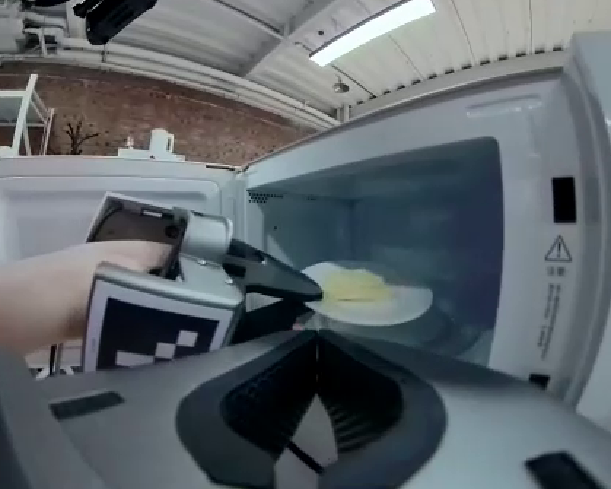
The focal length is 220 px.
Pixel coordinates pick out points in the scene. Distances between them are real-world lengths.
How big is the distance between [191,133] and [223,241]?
250.8 cm

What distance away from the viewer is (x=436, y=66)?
1.823 metres

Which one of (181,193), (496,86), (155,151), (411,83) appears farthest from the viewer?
(411,83)

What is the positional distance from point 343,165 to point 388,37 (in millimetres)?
2483

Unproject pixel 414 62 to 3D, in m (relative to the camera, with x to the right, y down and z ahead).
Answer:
(1.233, -2.045, 1.823)

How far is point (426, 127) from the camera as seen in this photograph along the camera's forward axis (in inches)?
4.15

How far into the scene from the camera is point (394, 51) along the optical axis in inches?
67.32

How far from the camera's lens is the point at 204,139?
2.120 m

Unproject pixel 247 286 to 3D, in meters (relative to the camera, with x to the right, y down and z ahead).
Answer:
(-0.037, 0.027, 0.139)

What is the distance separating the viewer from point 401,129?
0.118 m

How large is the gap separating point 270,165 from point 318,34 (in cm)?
231.9

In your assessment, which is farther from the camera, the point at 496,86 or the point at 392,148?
the point at 392,148

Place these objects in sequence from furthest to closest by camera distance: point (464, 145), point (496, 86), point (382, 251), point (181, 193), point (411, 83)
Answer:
point (411, 83) → point (382, 251) → point (181, 193) → point (464, 145) → point (496, 86)

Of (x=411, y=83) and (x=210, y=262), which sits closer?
(x=210, y=262)

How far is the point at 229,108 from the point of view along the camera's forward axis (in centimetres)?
223.5

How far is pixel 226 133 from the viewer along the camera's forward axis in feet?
7.441

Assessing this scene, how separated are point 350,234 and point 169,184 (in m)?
0.327

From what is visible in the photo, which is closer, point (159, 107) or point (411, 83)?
point (159, 107)

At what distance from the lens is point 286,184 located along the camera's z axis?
250 mm

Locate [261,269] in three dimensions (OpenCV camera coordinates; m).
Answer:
(-0.030, 0.017, 0.150)

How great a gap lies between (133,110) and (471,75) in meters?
3.688

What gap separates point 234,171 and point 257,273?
0.178 m

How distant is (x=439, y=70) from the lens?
188.3 centimetres
